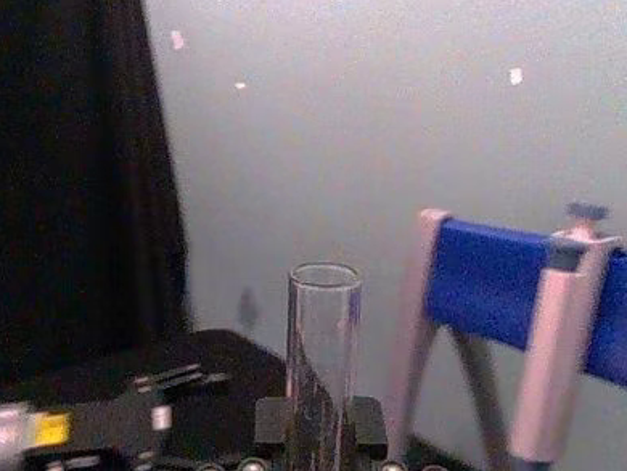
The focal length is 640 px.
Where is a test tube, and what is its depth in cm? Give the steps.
Pixel: (322, 288)
Edges: (288, 403), (349, 405)
Apparent span = √((349 - 288)² + (405 - 403)²) = 61 px
True span ≈ 1.4 cm
Distance from the camera = focal length · true span / apparent span = 640 · 1.4 / 61 = 14.7 cm
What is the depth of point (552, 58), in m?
0.460
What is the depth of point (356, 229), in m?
0.697
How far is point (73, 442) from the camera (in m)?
0.440
